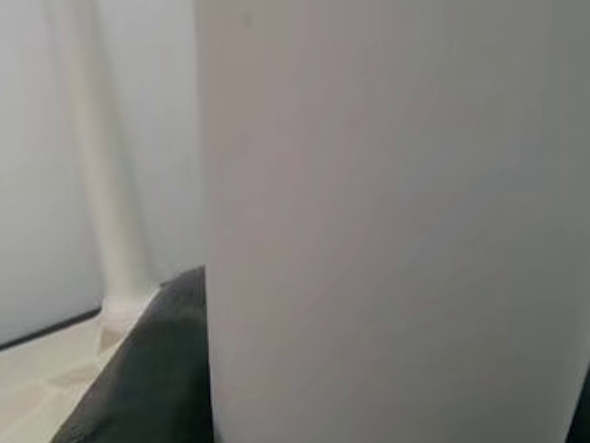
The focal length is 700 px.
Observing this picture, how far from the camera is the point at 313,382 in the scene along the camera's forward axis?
0.177ft

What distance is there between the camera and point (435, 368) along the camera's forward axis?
5.3 centimetres

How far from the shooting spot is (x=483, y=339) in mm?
53

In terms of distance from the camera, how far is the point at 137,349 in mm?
66

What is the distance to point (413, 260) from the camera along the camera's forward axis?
5.2 cm

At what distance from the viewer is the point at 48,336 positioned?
0.51m

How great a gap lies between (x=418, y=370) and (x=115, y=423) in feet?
0.08

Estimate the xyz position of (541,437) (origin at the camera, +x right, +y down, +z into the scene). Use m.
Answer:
(0.020, 0.018, 0.057)

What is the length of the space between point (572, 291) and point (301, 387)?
0.073ft

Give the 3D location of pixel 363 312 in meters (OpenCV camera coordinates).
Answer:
(0.005, 0.007, 0.052)

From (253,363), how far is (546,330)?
0.02 metres

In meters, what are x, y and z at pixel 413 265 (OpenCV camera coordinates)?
(0.009, 0.003, 0.052)

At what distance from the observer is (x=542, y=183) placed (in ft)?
0.17

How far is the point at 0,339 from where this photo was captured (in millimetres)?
501

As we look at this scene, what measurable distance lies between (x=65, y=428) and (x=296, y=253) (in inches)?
1.01

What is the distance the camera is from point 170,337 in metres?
0.07
